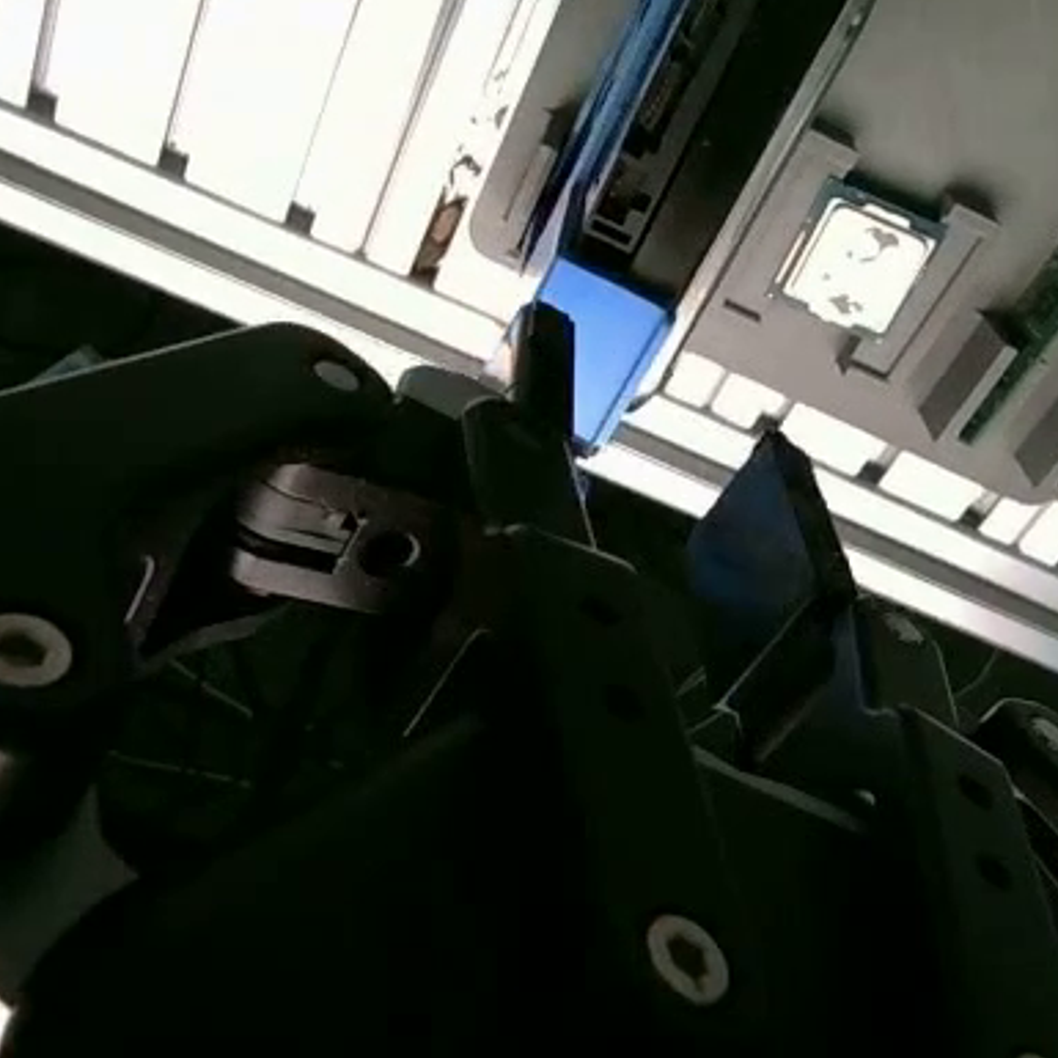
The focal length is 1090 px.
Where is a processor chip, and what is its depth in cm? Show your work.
Pixel: (853, 273)
Endpoints: (825, 320), (890, 209)
Size in the image = sqrt((890 - 825)^2 + (320 - 209)^2) = 129 px
True size ≈ 3.5 cm
Depth = focal length * true size / size in the image = 1090 * 3.5 / 129 = 29.6 cm
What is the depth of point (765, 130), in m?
0.156
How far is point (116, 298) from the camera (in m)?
1.219
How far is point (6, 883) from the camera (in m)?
0.065
